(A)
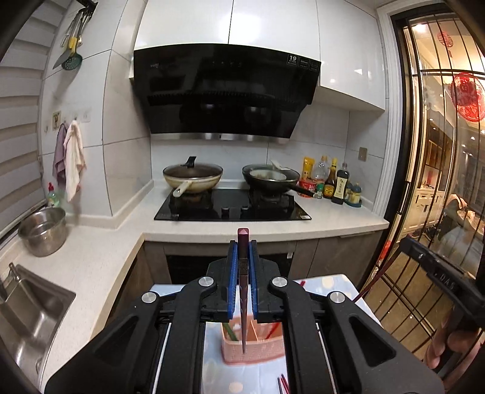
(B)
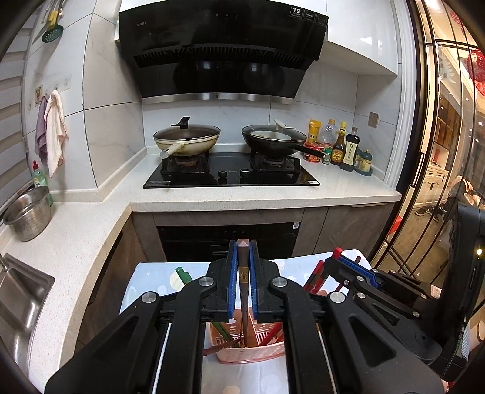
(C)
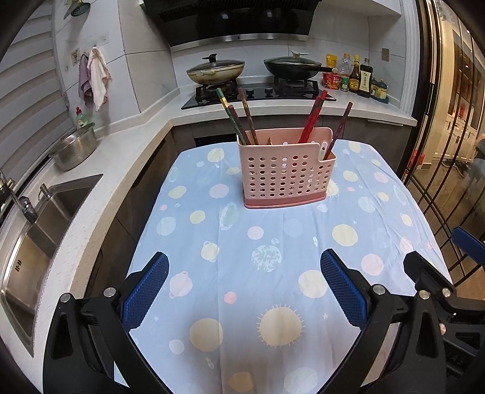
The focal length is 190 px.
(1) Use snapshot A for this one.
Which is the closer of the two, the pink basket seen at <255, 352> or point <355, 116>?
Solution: The pink basket seen at <255, 352> is the nearer one.
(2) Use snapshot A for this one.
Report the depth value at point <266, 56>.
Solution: Its depth is about 0.662 m.
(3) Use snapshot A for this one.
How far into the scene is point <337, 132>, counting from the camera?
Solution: That's 1.253 m.
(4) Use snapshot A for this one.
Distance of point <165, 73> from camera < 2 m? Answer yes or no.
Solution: Yes
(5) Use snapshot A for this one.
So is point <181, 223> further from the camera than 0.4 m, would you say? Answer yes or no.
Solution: Yes
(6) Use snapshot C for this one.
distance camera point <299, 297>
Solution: The camera is 0.248 m from point <299, 297>.
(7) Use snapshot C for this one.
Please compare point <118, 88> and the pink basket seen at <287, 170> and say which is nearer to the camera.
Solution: The pink basket seen at <287, 170> is closest.
